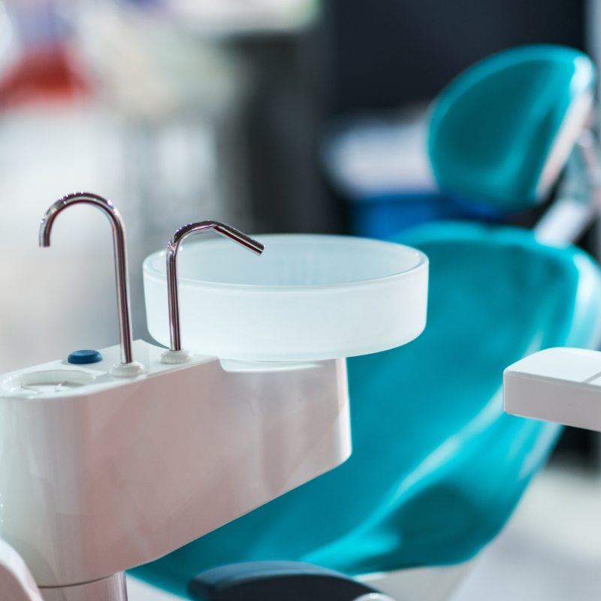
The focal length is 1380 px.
Please work out how wide the chair headrest located at <511, 125> is. A rough figure will do.
I'd put it at 0.2m.
